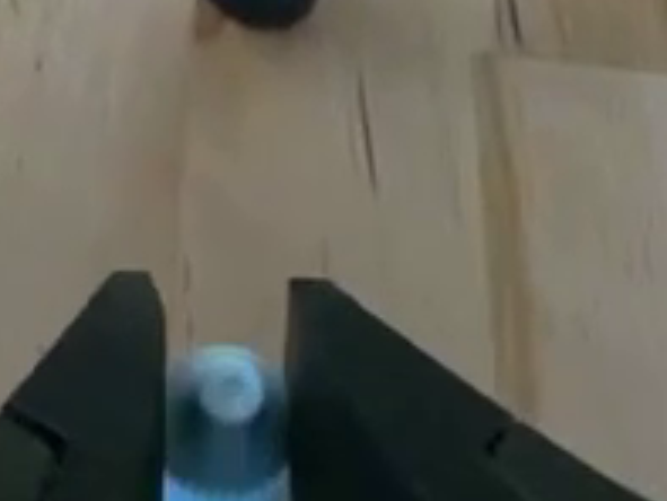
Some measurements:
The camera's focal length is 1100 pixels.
spatial distance the tiny white-capped food coloring bottle at pixel (221,451) to pixel (15,89): 3.2 inches
the tiny white-capped food coloring bottle at pixel (221,451) depth from viewpoint: 4.0 inches
lens-to-pixel (380,228) distance: 6.5 inches
estimated 3D distance, pixel (485,360) to pixel (631,174): 1.6 inches
pixel (485,360) depth from viewpoint: 6.3 inches
depth at pixel (15,89): 6.3 inches
